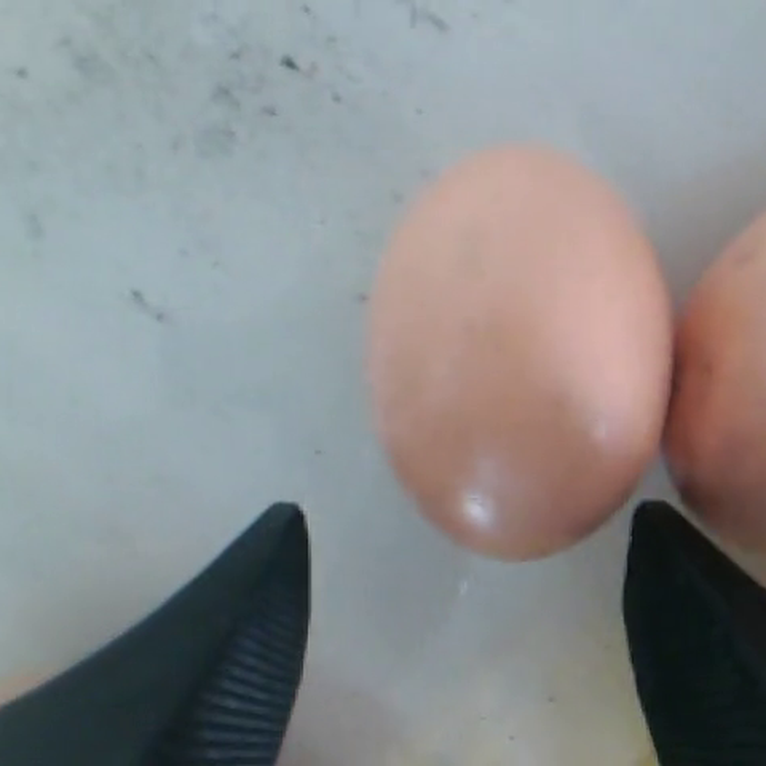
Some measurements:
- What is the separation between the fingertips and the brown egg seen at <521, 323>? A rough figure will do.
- 4 cm.
